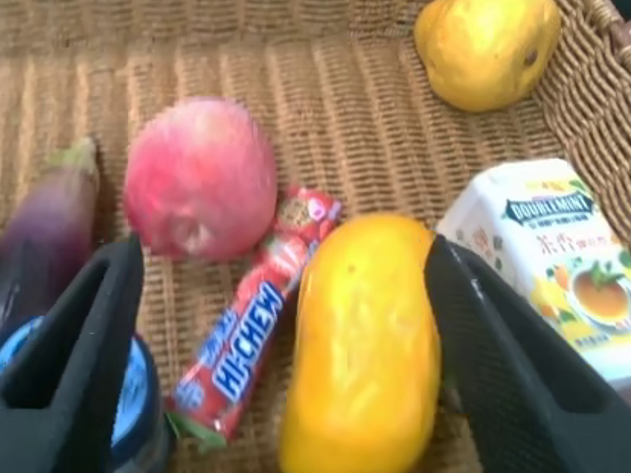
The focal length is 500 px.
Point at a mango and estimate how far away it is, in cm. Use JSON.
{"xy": [361, 357], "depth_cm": 17.8}
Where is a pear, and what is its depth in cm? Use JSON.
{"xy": [486, 43], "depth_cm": 26.0}
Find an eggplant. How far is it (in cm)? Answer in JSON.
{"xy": [31, 266], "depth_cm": 19.5}
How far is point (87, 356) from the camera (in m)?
0.089
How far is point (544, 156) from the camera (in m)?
0.290
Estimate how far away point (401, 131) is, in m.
0.298
